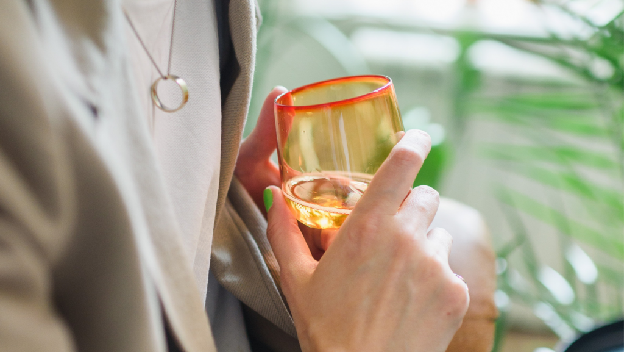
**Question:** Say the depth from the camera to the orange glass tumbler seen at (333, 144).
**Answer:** roughly 31.2 centimeters

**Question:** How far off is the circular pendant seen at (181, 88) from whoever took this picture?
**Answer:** roughly 28.6 centimeters

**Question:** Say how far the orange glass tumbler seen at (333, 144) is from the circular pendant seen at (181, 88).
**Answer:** roughly 9.8 centimeters

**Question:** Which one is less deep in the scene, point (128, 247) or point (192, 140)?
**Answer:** point (128, 247)

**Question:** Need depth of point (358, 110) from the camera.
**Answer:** roughly 30.5 centimeters

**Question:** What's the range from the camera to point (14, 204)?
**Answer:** roughly 17.3 centimeters

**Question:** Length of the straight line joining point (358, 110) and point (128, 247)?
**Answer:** roughly 16.3 centimeters

